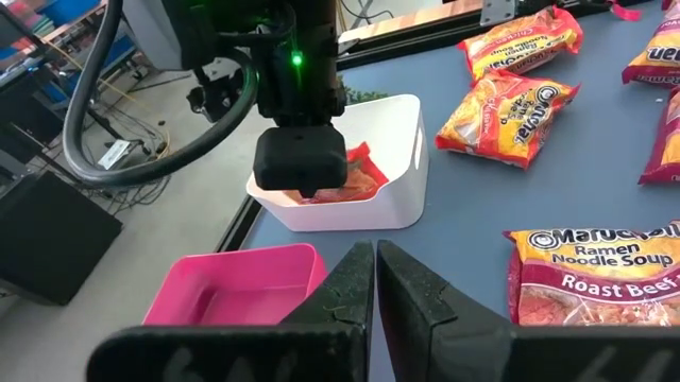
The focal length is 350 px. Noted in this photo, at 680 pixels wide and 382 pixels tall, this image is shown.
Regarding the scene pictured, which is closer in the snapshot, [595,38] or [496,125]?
[496,125]

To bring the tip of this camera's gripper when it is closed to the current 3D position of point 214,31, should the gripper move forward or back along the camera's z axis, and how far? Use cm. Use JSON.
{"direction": "forward", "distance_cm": 6.2}

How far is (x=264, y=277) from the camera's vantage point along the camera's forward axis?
37.3 centimetres

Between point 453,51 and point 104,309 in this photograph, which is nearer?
point 453,51

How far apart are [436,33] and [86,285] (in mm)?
2406

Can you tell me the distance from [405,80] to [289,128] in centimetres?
38.8

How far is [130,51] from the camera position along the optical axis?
4.183 metres

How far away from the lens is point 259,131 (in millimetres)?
2497

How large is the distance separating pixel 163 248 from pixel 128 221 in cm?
60.1

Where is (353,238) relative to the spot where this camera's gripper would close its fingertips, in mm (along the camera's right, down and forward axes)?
(1, 31, 282)

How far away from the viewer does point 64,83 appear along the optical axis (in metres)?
2.649

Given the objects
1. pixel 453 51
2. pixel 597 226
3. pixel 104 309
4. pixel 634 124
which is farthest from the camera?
pixel 104 309

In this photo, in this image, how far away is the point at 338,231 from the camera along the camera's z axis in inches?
15.99

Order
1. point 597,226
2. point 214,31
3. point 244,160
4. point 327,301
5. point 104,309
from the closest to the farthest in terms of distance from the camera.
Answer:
point 327,301 → point 214,31 → point 597,226 → point 104,309 → point 244,160

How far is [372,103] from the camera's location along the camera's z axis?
410mm

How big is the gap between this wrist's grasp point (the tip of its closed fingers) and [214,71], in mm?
185

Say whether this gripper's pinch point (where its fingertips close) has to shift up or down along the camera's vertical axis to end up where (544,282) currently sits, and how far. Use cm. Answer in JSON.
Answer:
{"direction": "down", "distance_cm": 4.5}

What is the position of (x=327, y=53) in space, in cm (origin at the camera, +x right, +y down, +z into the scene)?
(-1.0, -9.6, 23.4)

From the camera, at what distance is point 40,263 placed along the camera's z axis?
6.237ft

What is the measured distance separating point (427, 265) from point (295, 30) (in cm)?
23.6

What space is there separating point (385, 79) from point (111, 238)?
2.359 metres

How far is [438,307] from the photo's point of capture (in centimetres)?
6.4

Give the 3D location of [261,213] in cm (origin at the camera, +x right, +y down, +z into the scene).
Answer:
(-11.4, 2.7, 48.6)

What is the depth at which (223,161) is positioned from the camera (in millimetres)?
2414

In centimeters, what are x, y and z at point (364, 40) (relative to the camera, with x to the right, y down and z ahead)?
(4.4, -31.3, 69.9)

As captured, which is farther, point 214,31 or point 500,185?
point 500,185

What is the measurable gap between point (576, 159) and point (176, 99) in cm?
394.7
